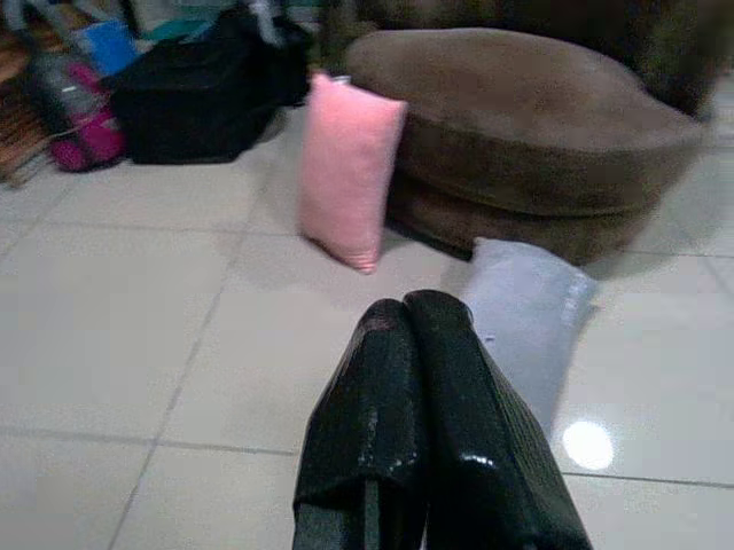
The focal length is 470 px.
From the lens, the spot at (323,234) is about 107 cm away.
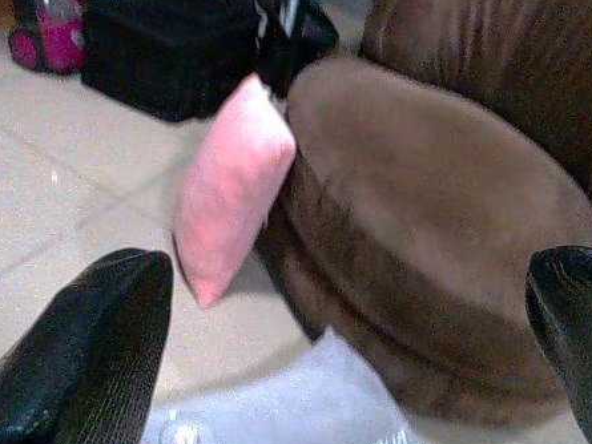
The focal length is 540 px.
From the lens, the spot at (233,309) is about 106 cm away.
